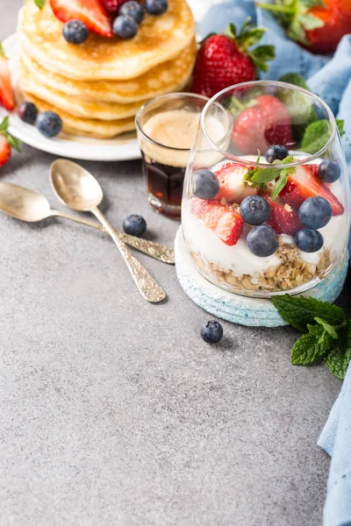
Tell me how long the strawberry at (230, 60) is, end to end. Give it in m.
approx. 0.069m

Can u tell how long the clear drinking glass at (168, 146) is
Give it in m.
approx. 0.083m

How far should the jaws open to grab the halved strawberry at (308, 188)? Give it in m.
approx. 0.027m

